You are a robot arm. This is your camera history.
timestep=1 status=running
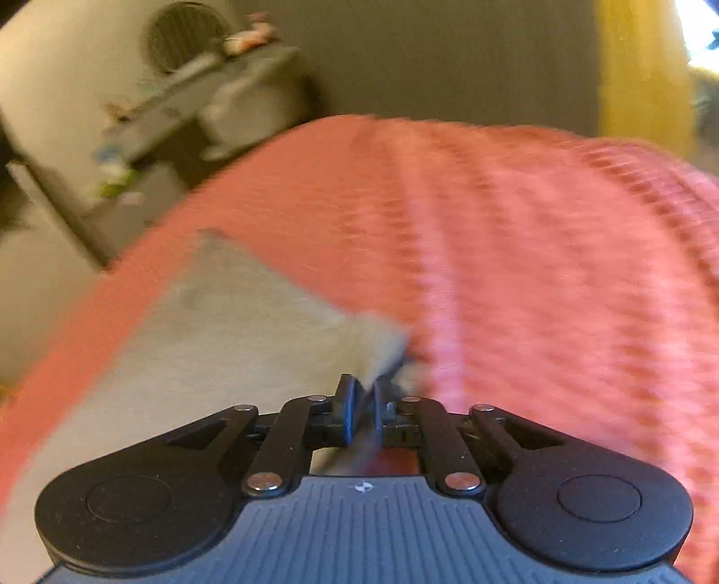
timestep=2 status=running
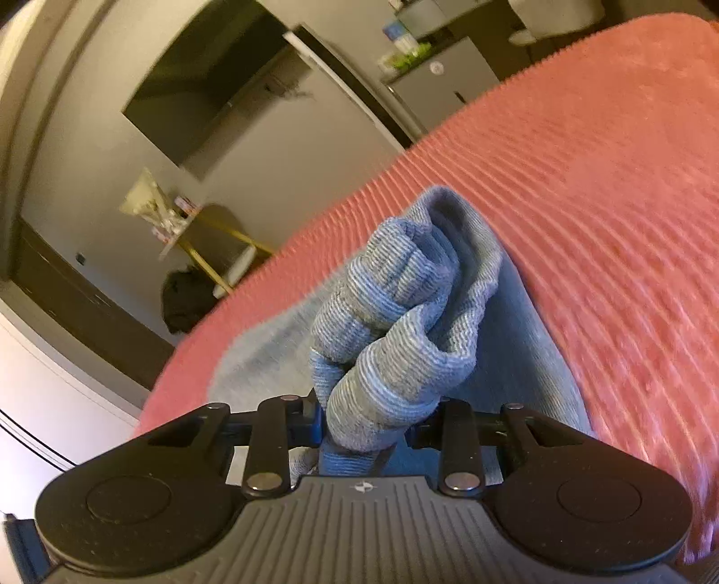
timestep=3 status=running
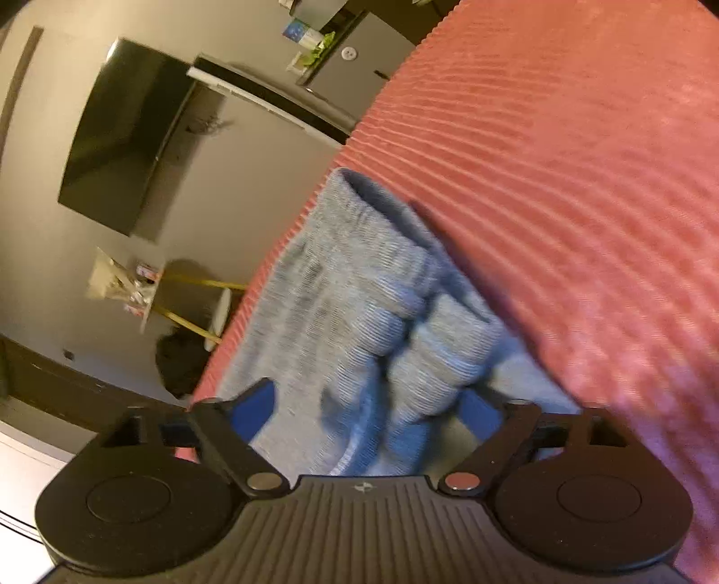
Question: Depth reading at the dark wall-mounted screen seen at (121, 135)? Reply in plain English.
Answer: From where the picture was taken, the dark wall-mounted screen seen at (121, 135) is about 1306 mm away.

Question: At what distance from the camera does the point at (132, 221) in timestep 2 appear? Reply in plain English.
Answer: The z-distance from the camera to the point at (132, 221) in timestep 2 is 2015 mm.

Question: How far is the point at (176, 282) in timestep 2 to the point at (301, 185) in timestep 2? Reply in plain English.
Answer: The actual distance between the point at (176, 282) in timestep 2 and the point at (301, 185) in timestep 2 is close to 1161 mm.

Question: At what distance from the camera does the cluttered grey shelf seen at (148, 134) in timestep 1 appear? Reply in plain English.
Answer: As far as I can tell, the cluttered grey shelf seen at (148, 134) in timestep 1 is 1119 mm from the camera.

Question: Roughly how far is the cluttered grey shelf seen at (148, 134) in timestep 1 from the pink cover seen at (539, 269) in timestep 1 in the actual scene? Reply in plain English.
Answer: The cluttered grey shelf seen at (148, 134) in timestep 1 and the pink cover seen at (539, 269) in timestep 1 sit about 1616 mm from each other.

